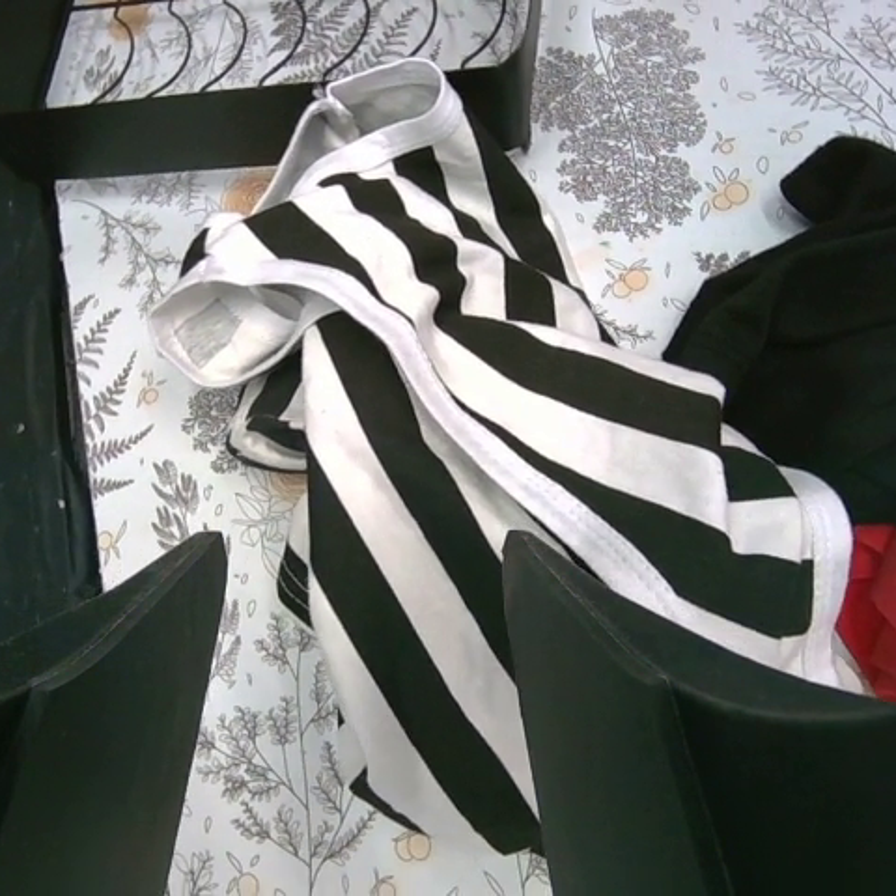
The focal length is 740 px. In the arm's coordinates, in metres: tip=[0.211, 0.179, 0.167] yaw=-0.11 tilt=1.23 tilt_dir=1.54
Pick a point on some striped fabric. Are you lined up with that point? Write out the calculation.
Striped fabric: pixel (424, 353)
Where the gripper would land if lowered straight down: (428, 612)
Gap right in the picture ~ 0.004 m
Gap up in the picture ~ 0.080 m
Picture right, in the arm's axes = (cos(yaw), sin(yaw)) = (cos(-0.11), sin(-0.11)) = (0.994, -0.110)
Picture up, in the arm's axes = (-sin(yaw), cos(yaw)) = (0.110, 0.994)
Move = gap right * picture right + gap up * picture up = 0.004 * (0.994, -0.110) + 0.080 * (0.110, 0.994) = (0.013, 0.079) m
Goal = tip + move = (0.211, 0.179) + (0.013, 0.079) = (0.224, 0.258) m
Distance to move = sqrt(0.013**2 + 0.079**2) = 0.080 m
Lined up (within 0.02 m)? 0.080 >= 0.02, so no
